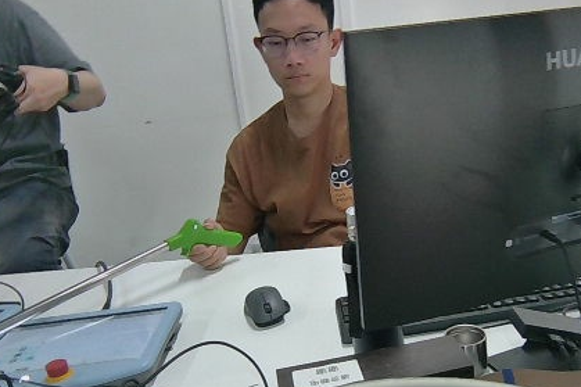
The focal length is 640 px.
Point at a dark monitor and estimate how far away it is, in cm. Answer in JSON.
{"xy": [477, 114], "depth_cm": 65.5}
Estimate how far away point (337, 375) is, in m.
0.756
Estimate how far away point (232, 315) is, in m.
1.092
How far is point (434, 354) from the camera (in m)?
0.778
